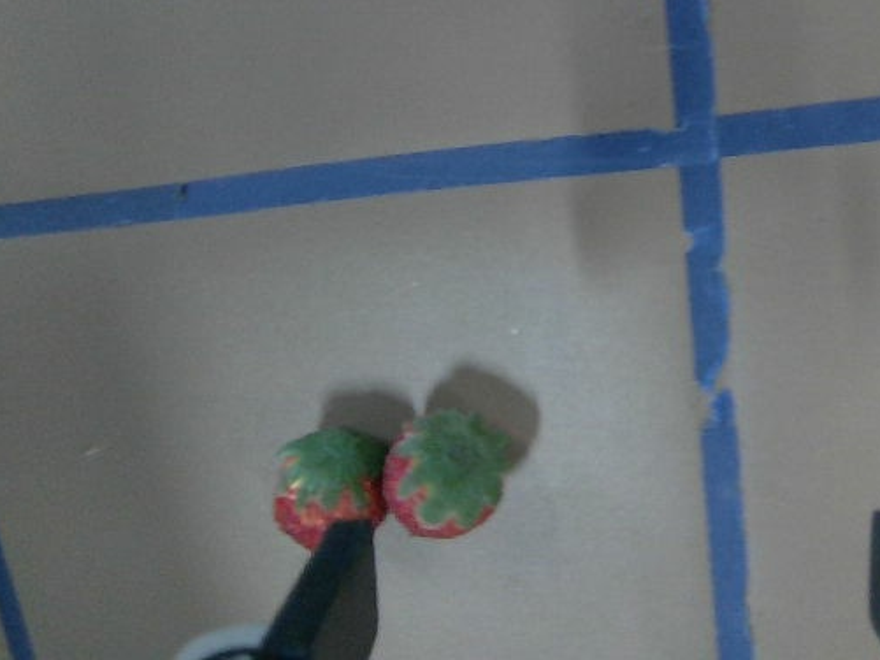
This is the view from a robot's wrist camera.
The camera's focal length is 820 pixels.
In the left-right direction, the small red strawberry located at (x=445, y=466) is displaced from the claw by 40 millimetres to the left.
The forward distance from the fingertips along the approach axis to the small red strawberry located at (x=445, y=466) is 39 millimetres.
